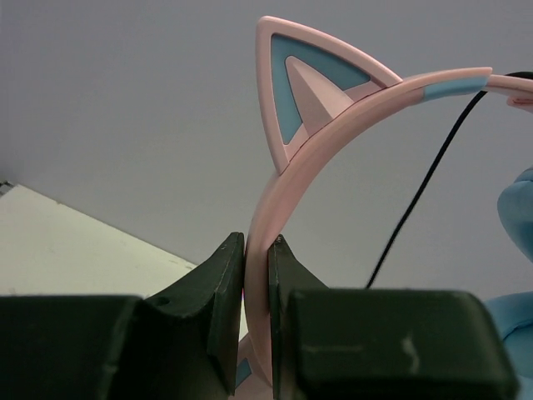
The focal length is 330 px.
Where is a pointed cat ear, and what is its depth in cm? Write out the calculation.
Pixel: (313, 75)
Edge pixels: (259, 20), (333, 118)
Size in pixels = √((333 - 259)² + (118 - 20)²) = 123 px
Real size ≈ 4.2 cm
Depth = focal length × real size / size in pixels = 330 × 4.2 / 123 = 11.3 cm
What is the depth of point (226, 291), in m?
0.089
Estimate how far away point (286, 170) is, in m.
0.118
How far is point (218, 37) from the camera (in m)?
0.494
